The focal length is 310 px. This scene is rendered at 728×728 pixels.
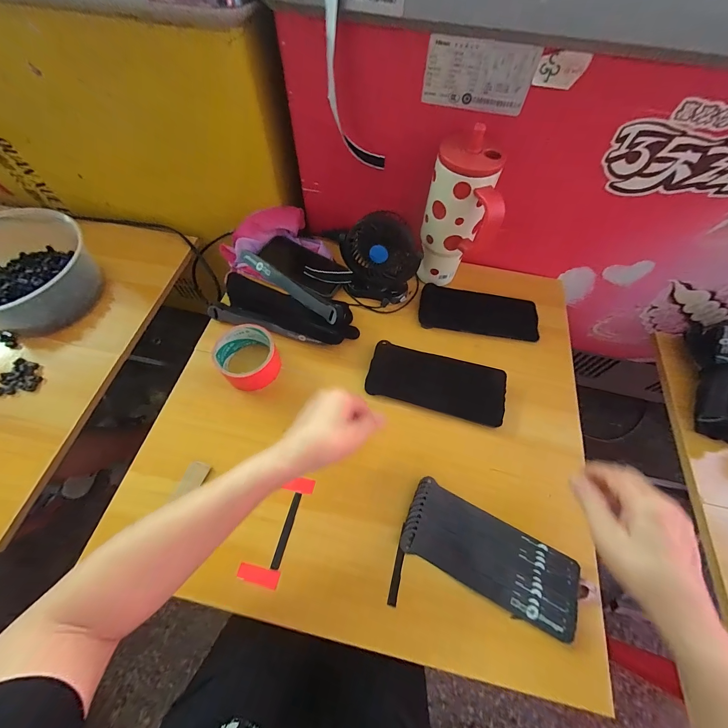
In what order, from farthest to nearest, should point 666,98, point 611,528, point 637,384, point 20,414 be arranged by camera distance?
1. point 637,384
2. point 20,414
3. point 666,98
4. point 611,528

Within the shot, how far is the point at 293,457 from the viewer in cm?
29.0

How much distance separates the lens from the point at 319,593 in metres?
0.365

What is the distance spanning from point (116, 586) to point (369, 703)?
36.2 centimetres

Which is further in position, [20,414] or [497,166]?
[20,414]

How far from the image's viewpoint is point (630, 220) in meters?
0.515

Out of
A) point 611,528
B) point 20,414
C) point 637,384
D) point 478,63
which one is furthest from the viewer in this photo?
point 637,384

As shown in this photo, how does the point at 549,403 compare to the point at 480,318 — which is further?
the point at 480,318

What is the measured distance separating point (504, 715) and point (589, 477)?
2.623ft

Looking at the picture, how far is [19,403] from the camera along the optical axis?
510 millimetres

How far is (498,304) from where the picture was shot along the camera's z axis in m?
0.539

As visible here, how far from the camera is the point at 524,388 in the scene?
0.474 metres

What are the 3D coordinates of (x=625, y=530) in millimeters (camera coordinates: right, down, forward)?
(221, 141, 264)

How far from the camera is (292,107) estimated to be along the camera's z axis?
45.7 centimetres

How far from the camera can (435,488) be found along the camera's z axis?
1.306 ft

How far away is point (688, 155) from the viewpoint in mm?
386

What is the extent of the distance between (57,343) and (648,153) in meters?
0.984

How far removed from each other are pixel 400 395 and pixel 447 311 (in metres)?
0.170

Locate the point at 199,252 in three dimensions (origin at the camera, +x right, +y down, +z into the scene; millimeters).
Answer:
(-371, -252, 705)

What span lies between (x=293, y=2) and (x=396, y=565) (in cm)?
65.3

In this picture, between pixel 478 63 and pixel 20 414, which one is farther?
pixel 20 414

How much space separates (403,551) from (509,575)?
0.404ft

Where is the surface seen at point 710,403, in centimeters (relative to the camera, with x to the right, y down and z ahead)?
(53.4, 6.1, 48.1)
